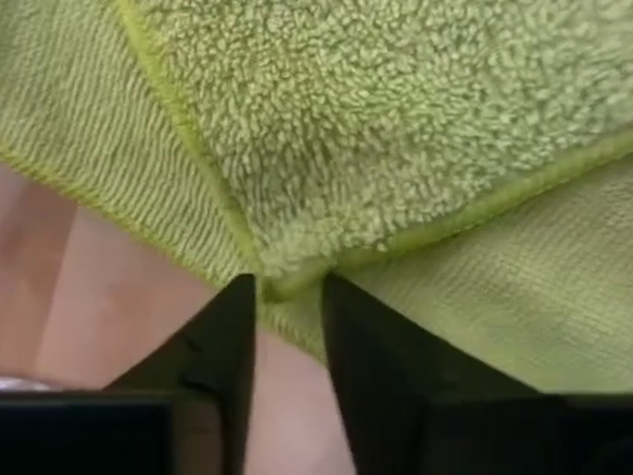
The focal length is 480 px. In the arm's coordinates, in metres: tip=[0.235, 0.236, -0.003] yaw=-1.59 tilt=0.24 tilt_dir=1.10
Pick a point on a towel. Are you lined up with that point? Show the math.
Towel: pixel (404, 117)
Going straight down, the gripper lands at: (298, 296)
Offset right in the image: about 0.021 m
Offset up in the image: about 0.041 m
Image right, in the arm's axes = (cos(yaw), sin(yaw)) = (cos(-1.59), sin(-1.59)) = (-0.019, -1.000)
Image up, in the arm's axes = (-sin(yaw), cos(yaw)) = (1.000, -0.019)
Move = offset right * image right + offset up * image up = 0.021 * (-0.019, -1.000) + 0.041 * (1.000, -0.019) = (0.041, -0.022) m
Goal = tip + move = (0.235, 0.236) + (0.041, -0.022) = (0.276, 0.214) m
Length of the move = sqrt(0.041^2 + (-0.022)^2) = 0.047 m
Lined up (within 0.02 m)? 0.047 >= 0.02, so no
